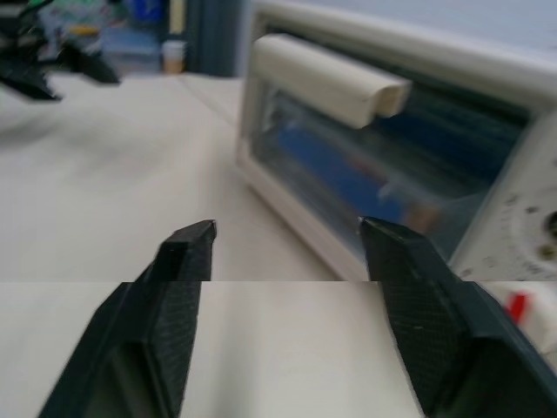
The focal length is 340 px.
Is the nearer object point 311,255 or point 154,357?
point 154,357

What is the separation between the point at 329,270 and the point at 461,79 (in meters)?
0.181

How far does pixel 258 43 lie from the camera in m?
0.262

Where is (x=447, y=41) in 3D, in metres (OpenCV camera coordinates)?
(0.094, -0.090, 0.184)

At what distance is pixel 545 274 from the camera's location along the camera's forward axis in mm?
157

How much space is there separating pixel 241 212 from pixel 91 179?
0.561 feet

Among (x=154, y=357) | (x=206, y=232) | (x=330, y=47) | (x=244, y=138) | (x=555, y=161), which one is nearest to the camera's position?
(x=154, y=357)

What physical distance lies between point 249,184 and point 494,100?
28.8 cm

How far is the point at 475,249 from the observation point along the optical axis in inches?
7.33

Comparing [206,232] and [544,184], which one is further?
[544,184]

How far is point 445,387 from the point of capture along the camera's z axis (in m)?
0.064

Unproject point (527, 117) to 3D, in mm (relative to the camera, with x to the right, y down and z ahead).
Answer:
(121, -43, 162)

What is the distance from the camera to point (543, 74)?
0.149 metres

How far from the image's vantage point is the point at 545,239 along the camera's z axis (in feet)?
0.512

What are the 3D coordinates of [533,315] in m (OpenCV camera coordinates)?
(0.118, 0.049, 0.154)

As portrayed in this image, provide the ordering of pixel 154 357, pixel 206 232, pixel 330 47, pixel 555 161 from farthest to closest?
pixel 330 47
pixel 555 161
pixel 206 232
pixel 154 357

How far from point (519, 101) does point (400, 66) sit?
0.254 feet

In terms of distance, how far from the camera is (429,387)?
0.068 metres

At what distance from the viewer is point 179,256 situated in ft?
0.253

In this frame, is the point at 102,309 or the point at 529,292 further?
the point at 529,292

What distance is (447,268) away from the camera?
0.072 metres

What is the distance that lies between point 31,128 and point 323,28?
0.421 m
